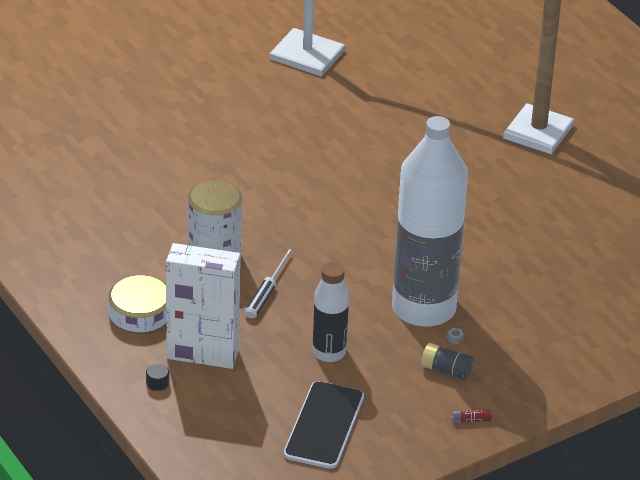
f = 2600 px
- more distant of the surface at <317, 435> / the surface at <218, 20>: surface at <218, 20>
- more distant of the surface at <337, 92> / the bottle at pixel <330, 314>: surface at <337, 92>
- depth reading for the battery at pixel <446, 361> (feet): 11
